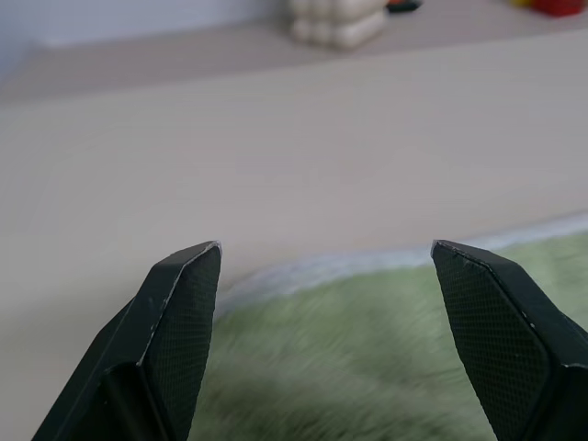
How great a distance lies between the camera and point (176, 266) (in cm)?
7.7

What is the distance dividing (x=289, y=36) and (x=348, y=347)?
39.1 centimetres

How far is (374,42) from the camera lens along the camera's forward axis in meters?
0.377

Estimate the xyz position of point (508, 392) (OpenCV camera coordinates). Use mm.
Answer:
(40, 32, 67)

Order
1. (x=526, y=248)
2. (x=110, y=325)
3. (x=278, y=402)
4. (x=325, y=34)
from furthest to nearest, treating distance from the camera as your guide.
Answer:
(x=325, y=34) > (x=526, y=248) > (x=278, y=402) > (x=110, y=325)

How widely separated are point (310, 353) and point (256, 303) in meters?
0.031

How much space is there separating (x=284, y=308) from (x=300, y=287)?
1.2cm

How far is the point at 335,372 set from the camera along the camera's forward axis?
12.1cm

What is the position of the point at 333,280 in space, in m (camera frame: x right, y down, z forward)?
(0.016, 0.024, 0.151)

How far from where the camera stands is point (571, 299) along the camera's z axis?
0.138 m

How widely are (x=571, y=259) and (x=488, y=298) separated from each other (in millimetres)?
109

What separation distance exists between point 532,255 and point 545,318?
0.108m

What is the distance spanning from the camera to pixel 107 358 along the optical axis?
5.9 centimetres

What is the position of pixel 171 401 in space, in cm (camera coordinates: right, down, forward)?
(-2.2, 3.2, 6.5)

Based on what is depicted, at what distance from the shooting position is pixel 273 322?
0.139m

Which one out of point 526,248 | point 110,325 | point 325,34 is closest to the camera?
point 110,325

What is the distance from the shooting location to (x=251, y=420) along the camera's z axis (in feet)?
0.361

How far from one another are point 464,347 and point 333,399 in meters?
0.047

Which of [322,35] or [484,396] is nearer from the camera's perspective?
[484,396]

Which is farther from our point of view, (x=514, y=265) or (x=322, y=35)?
(x=322, y=35)

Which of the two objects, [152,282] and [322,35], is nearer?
[152,282]

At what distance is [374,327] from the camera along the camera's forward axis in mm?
134

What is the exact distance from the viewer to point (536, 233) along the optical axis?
0.533ft
